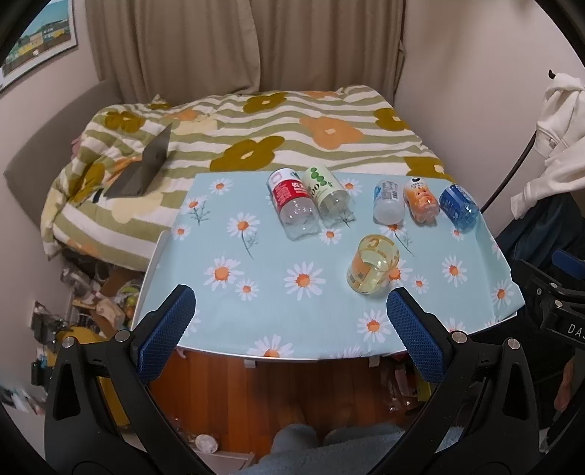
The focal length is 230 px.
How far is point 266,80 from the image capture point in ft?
4.213

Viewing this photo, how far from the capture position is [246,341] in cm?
29.9

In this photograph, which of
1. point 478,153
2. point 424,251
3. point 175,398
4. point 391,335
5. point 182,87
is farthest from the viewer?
point 182,87

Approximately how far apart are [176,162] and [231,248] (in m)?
0.710

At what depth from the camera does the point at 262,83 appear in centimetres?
127.9

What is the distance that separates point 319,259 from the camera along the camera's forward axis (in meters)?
0.383

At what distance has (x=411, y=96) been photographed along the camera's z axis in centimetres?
109.7

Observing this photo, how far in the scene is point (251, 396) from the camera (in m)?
0.825

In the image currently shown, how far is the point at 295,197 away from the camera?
1.258 ft

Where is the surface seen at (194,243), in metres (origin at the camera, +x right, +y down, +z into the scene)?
(-0.182, 0.012, 0.401)

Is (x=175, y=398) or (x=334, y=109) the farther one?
(x=334, y=109)

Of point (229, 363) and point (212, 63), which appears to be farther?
point (212, 63)

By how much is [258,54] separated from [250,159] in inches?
32.62

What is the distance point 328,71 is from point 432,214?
55.75 inches

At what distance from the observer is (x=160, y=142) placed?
758 mm

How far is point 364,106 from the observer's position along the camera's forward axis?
1.134 meters

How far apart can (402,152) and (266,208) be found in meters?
0.648

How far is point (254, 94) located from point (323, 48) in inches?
22.96

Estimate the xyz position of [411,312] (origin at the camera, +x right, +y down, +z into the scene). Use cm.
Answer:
(5.2, 3.4, 8.7)

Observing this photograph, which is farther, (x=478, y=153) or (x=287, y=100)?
(x=287, y=100)

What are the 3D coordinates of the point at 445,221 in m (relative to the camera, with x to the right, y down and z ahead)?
(0.340, -0.029, 0.428)

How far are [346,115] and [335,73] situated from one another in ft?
1.955

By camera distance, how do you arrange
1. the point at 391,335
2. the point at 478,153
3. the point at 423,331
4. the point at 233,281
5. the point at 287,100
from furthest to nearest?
1. the point at 287,100
2. the point at 478,153
3. the point at 233,281
4. the point at 391,335
5. the point at 423,331
